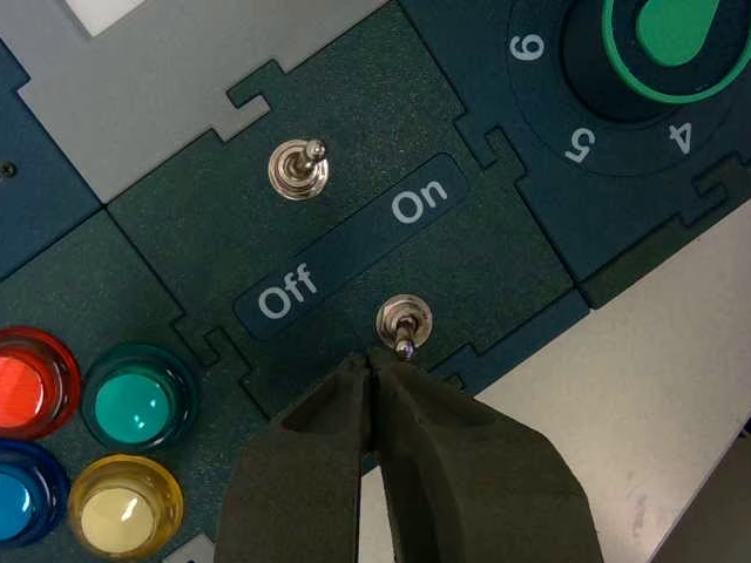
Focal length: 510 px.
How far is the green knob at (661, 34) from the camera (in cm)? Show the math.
Physical size ≈ 1.9 cm
Edge pixels: (636, 34), (708, 34)
Size in pixels = 708 − 636 = 72 px
Depth = focal length × physical size / size in pixels = 510 × 1.9 / 72 = 13.5 cm
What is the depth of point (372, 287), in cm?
15.0
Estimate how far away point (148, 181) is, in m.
0.141
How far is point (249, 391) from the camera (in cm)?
15.0
